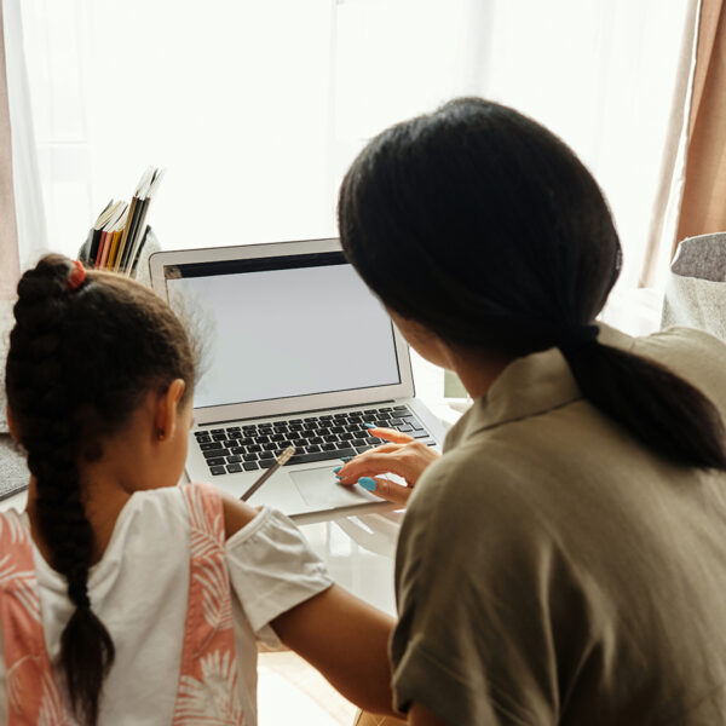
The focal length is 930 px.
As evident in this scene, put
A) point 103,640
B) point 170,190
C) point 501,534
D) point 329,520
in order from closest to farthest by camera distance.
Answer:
point 501,534 → point 103,640 → point 329,520 → point 170,190

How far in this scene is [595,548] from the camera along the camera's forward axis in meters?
0.64

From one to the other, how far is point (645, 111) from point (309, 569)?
2.16 m

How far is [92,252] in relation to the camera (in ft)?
4.38

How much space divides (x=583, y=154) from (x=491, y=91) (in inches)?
13.7

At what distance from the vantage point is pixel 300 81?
2.37 metres

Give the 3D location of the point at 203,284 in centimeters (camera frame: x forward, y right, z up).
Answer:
(137, -23, 11)

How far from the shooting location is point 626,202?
107 inches

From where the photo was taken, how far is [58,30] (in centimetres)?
214

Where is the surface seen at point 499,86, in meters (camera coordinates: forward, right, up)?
(2.52, 0.37, 0.75)

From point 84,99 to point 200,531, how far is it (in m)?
1.63

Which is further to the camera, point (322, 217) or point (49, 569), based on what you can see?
point (322, 217)

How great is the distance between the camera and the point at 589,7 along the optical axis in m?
2.50

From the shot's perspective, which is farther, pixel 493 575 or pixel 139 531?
pixel 139 531

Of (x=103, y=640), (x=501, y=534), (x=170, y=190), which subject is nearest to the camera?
(x=501, y=534)

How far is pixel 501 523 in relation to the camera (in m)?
0.62

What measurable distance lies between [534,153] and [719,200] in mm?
2135

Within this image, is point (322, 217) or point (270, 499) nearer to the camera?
point (270, 499)

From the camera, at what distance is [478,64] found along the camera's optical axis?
2.47 meters

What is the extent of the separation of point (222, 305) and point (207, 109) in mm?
1102

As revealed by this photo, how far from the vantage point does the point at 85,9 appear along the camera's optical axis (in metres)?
2.14

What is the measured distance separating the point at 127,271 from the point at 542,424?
83cm

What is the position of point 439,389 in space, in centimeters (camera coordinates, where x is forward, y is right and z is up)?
(163, 13, -5)
